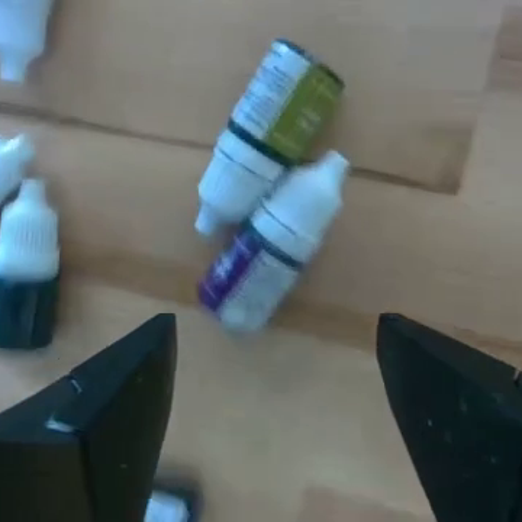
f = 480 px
Q1. Is the gripper lined up with the dark bottle located at 22,273 to within 3.6 cm?
A1. no

